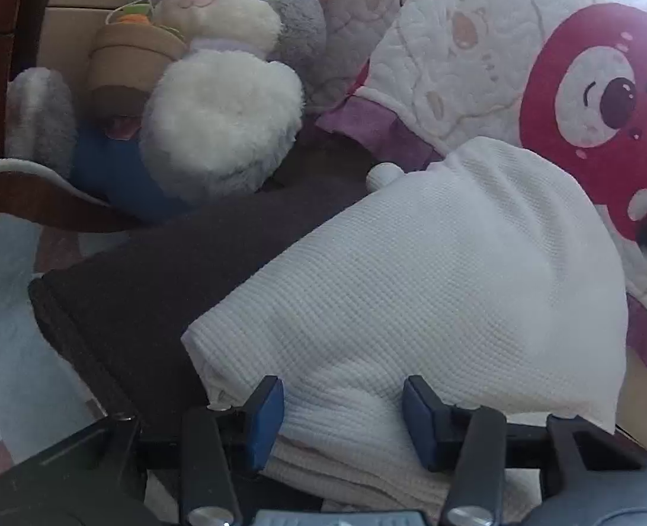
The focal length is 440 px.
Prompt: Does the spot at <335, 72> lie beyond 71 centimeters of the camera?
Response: Nope.

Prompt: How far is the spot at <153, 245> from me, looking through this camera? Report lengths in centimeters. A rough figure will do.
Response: Depth: 20 centimeters.

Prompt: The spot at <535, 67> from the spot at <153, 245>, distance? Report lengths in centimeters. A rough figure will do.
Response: The distance is about 40 centimeters.

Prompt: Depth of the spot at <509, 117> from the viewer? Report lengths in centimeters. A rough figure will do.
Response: Estimated at 42 centimeters.

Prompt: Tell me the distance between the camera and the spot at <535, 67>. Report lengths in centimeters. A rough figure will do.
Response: The camera is 39 centimeters from the spot at <535, 67>.

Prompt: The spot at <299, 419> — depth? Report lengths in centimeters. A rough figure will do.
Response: 13 centimeters or so.

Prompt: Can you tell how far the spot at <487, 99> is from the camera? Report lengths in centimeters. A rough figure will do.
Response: 43 centimeters.

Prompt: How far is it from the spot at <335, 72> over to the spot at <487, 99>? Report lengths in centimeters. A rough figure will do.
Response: About 18 centimeters.

